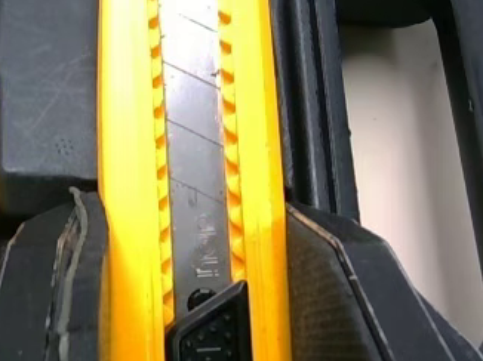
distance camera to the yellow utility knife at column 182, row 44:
0.103m.
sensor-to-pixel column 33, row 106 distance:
0.108m.
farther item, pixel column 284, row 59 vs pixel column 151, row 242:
Pixel column 284, row 59.
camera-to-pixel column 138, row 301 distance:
0.086m.
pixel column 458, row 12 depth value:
0.129m.
